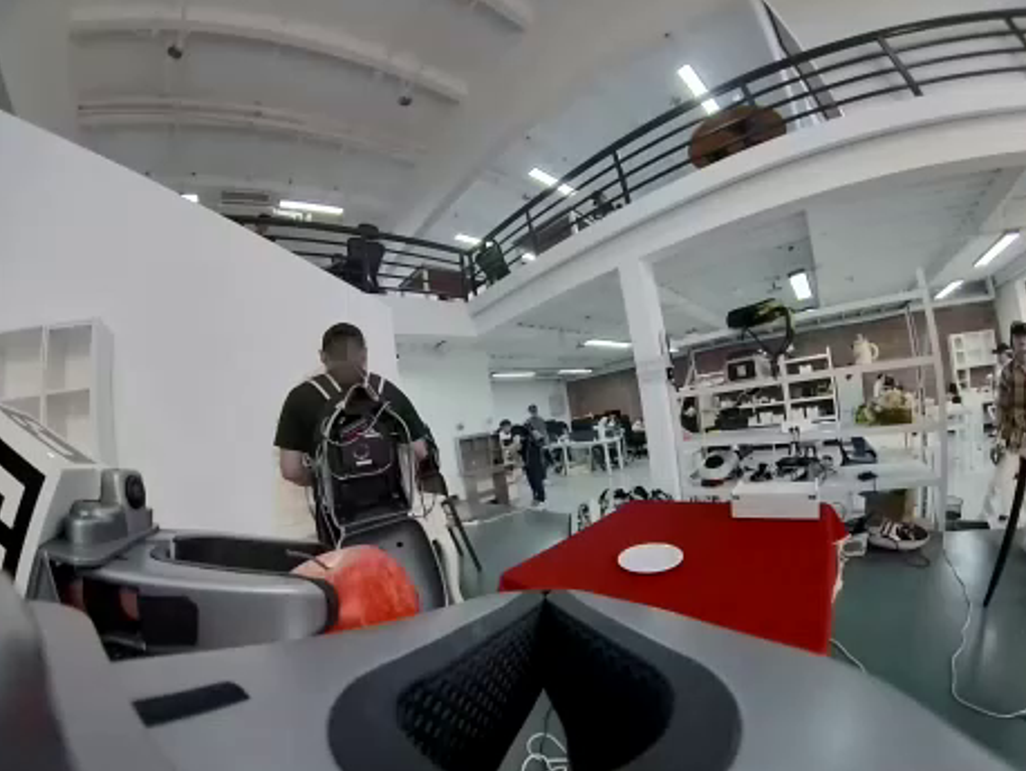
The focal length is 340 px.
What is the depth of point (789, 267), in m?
3.538
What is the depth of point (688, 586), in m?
0.639
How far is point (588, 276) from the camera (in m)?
3.053
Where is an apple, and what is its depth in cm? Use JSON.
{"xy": [350, 586], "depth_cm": 14.3}
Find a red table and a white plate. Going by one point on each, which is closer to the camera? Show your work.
Red table: pixel (749, 565), depth ~ 65.2 cm
White plate: pixel (648, 561), depth ~ 76.8 cm
Compare the depths: 65.2 < 76.8
Answer: red table
